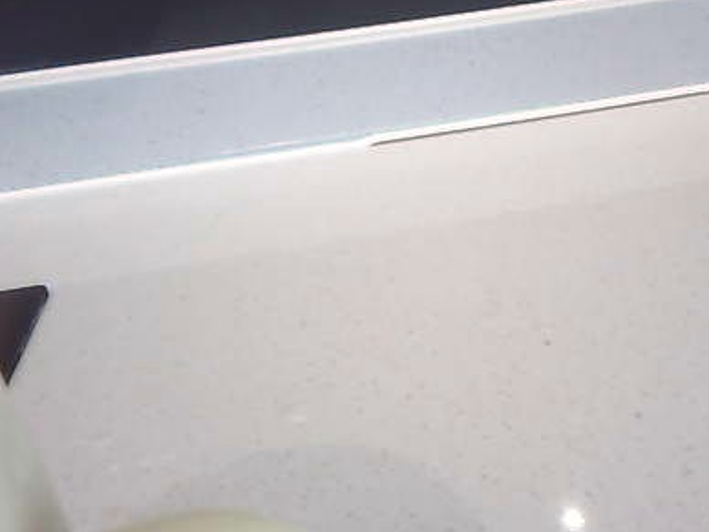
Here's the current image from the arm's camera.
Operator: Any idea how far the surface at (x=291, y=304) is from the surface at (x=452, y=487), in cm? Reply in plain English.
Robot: The vector from the surface at (x=291, y=304) to the surface at (x=452, y=487) has a length of 11.1 cm.
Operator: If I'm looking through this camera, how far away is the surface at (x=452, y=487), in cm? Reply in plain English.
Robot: In camera coordinates, the surface at (x=452, y=487) has a depth of 21.3 cm.
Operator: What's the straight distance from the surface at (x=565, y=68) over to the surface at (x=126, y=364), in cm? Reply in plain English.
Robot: Between the surface at (x=565, y=68) and the surface at (x=126, y=364), the distance is 26.4 cm.
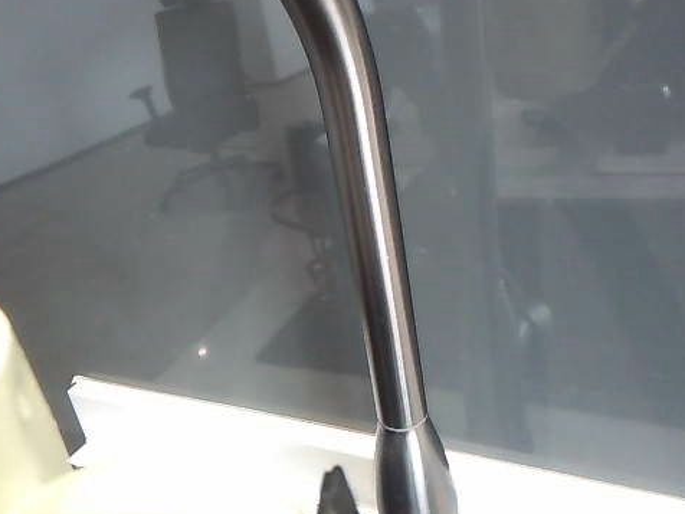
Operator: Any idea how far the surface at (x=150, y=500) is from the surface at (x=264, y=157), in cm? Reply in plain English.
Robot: The vector from the surface at (x=150, y=500) to the surface at (x=264, y=157) has a length of 30.2 cm.
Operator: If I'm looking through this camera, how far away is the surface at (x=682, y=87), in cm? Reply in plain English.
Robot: In camera coordinates, the surface at (x=682, y=87) has a depth of 26.1 cm.
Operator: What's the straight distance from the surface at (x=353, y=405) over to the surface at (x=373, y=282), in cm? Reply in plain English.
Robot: Between the surface at (x=353, y=405) and the surface at (x=373, y=282), the distance is 17.1 cm.
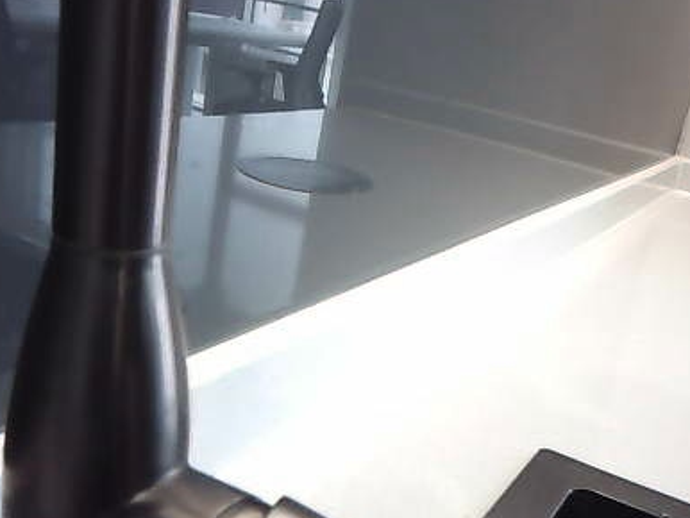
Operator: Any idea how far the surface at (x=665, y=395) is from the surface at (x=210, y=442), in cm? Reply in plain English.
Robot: The vector from the surface at (x=665, y=395) to the surface at (x=210, y=442) has a length of 30.7 cm.
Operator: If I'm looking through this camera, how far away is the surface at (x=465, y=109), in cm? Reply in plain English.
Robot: In camera coordinates, the surface at (x=465, y=109) has a depth of 53.9 cm.
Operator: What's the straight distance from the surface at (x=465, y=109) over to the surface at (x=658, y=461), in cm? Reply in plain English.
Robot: Between the surface at (x=465, y=109) and the surface at (x=658, y=461), the distance is 25.3 cm.
